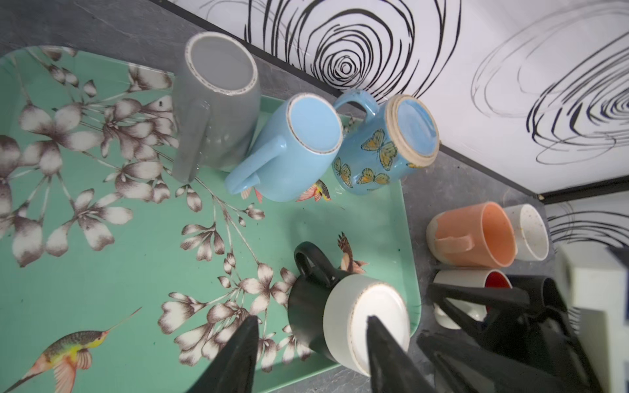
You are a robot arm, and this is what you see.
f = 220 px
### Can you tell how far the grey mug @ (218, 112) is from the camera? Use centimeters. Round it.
Around 17 centimeters

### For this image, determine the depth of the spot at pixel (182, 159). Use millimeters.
Around 185 millimeters

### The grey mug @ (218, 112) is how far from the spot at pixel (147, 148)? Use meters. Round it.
Around 0.11 meters

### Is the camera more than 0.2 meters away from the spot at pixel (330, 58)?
Yes

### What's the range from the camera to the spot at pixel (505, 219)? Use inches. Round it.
Around 14 inches

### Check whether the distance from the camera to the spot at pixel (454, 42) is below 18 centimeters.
No

